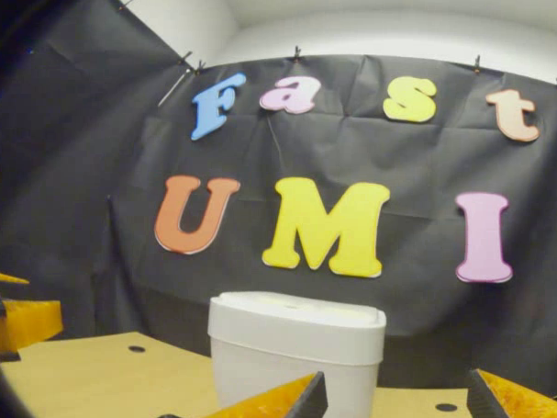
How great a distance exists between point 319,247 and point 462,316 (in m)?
0.452

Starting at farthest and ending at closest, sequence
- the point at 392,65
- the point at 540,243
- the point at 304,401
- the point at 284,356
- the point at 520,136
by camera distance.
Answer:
the point at 392,65, the point at 520,136, the point at 540,243, the point at 284,356, the point at 304,401

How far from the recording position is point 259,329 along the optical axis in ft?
0.878

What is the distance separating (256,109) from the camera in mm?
1105

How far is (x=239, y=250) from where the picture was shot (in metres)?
0.888

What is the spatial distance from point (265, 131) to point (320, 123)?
7.95 inches

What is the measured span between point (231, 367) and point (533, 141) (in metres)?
1.060

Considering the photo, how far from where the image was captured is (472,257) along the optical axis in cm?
62.6

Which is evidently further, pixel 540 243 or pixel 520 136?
pixel 520 136

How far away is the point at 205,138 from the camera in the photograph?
1.124 meters

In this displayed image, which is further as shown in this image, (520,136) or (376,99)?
(376,99)

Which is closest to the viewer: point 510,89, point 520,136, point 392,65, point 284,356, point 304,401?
point 304,401

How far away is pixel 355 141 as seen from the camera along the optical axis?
2.992ft

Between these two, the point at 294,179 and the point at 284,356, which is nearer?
the point at 284,356

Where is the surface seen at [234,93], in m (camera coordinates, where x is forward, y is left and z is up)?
(1.188, 0.242, 0.561)

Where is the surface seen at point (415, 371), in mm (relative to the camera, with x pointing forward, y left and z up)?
(601, -327, -493)

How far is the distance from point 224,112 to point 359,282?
3.012ft

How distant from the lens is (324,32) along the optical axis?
1362 mm

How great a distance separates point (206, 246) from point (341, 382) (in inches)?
29.52

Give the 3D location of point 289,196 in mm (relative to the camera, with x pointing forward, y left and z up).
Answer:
(903, -33, 44)

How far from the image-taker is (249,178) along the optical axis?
98.1cm

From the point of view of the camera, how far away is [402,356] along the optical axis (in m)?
0.624

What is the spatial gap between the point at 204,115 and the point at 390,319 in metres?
1.131
